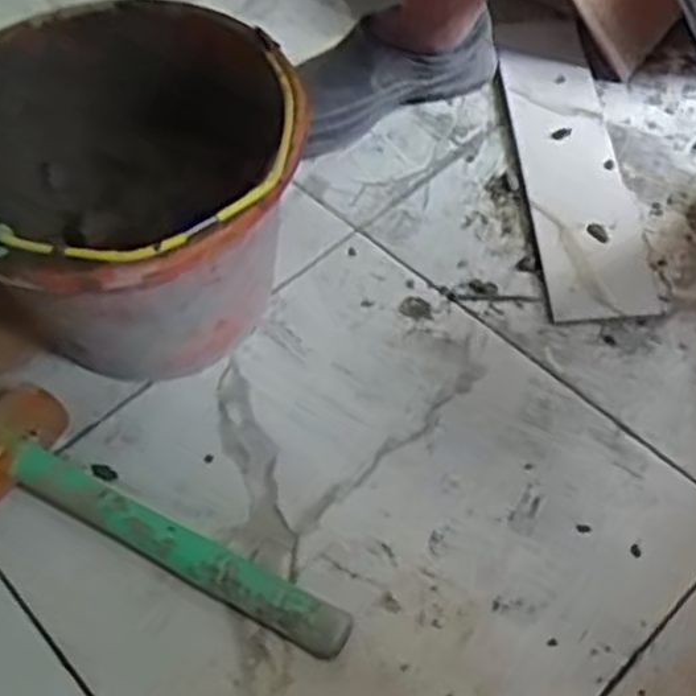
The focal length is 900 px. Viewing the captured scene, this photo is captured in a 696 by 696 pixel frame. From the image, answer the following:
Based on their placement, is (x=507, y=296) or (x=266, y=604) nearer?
(x=266, y=604)

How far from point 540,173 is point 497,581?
38.7 centimetres

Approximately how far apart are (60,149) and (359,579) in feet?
1.387

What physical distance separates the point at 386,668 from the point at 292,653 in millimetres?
62

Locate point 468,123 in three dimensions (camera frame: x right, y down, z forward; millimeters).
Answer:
(119, -223, 884)

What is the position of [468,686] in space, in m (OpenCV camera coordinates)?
(0.077, 0.217, 0.578)

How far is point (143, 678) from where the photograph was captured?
592mm

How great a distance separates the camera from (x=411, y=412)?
0.694m

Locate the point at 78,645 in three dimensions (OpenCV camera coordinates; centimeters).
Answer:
(-18.0, 19.8, 60.7)

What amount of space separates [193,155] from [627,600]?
0.494 metres

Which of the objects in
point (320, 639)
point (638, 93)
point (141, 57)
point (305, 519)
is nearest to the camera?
point (320, 639)

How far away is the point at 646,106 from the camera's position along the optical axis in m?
0.883

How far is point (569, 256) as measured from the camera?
760 millimetres

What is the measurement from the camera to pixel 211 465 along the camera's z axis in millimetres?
681

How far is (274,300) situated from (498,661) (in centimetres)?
34.1

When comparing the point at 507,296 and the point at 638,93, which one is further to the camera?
the point at 638,93

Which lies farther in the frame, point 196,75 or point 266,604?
point 196,75

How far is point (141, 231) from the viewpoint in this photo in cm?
71.6

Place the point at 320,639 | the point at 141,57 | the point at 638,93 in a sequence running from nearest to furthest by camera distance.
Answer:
the point at 320,639
the point at 141,57
the point at 638,93

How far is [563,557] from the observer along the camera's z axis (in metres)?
0.623

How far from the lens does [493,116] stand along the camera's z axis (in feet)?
2.909

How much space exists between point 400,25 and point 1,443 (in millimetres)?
502

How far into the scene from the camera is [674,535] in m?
0.625
